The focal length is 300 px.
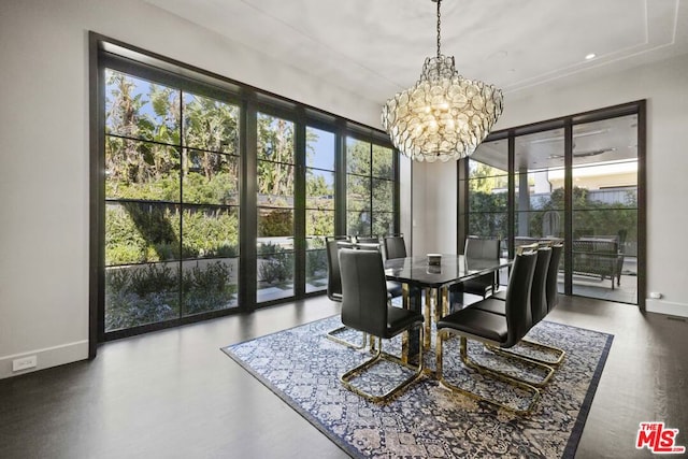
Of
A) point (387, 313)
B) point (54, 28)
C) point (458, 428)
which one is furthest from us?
point (54, 28)

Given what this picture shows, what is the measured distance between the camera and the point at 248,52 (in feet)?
11.8

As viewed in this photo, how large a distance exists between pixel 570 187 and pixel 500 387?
3972 mm

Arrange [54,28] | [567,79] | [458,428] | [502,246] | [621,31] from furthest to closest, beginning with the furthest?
[502,246] → [567,79] → [621,31] → [54,28] → [458,428]

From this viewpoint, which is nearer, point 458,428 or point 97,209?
point 458,428

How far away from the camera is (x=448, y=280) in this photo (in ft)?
7.20

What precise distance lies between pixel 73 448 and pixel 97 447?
110 millimetres

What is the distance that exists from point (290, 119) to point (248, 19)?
1.31 meters

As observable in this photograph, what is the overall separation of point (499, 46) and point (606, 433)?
3786 millimetres

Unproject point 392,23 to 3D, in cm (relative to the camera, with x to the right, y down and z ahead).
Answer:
(51, -215, 313)

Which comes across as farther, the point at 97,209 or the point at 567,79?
the point at 567,79

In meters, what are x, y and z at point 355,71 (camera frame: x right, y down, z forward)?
(0.16, -2.19, 4.16)

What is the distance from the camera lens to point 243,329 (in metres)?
3.18

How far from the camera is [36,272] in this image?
7.55 ft

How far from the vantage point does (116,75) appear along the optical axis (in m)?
2.85

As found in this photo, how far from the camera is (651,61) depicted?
3854 mm

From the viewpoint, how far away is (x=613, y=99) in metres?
4.16

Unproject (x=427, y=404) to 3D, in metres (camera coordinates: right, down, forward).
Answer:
(0.52, 1.10, 1.88)

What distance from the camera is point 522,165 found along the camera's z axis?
5152 mm

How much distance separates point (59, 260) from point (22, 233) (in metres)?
0.30

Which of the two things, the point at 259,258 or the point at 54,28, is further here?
the point at 259,258

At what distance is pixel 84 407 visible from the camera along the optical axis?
5.97 feet

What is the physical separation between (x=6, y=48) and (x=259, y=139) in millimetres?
2196
